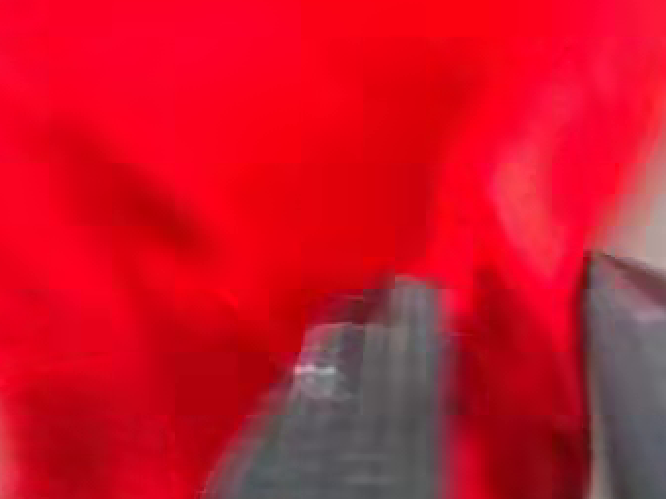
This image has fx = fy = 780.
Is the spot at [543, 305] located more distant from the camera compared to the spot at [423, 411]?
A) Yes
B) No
A)
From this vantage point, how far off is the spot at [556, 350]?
3 inches
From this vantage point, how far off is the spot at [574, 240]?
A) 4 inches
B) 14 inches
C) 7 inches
A)
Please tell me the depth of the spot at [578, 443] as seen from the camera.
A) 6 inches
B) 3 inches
B)
